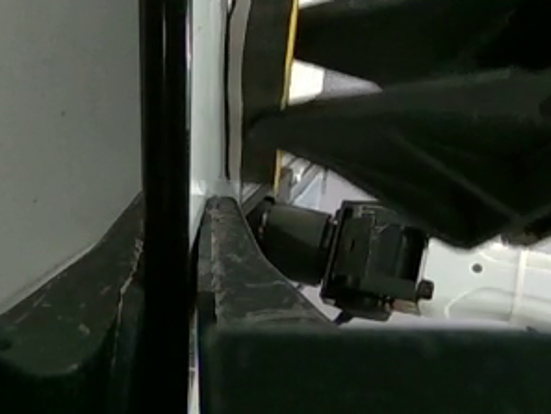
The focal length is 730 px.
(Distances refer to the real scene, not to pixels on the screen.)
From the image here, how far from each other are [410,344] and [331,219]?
22.37 inches

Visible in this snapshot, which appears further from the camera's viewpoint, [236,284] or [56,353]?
[236,284]

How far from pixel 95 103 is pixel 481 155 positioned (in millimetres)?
177

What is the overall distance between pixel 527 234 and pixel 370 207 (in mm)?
360

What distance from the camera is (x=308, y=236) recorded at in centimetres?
59.2

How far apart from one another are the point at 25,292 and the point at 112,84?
10.0 cm

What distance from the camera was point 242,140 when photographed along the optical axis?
0.663ft

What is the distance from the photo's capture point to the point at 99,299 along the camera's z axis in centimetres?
9.0

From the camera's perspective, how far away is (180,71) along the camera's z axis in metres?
0.08

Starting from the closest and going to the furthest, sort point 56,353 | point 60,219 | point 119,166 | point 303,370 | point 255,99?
point 303,370 < point 56,353 < point 255,99 < point 60,219 < point 119,166

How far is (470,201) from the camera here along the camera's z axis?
0.22 metres

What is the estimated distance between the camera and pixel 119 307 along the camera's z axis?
8.8cm

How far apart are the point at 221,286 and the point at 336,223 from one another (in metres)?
0.51

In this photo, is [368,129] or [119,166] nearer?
[368,129]

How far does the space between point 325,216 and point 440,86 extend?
417mm

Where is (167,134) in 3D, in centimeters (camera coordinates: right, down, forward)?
(-1.3, -0.9, 8.7)

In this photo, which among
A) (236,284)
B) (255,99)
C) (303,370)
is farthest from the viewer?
(255,99)

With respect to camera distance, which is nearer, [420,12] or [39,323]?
[39,323]

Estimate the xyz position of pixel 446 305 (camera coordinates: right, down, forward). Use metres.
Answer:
(0.122, 0.069, 0.547)

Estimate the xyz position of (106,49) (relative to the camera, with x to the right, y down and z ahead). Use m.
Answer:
(-0.075, -0.070, 0.314)

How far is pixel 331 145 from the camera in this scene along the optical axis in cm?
20.6

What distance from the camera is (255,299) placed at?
3.57 inches

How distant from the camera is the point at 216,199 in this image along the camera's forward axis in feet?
0.46
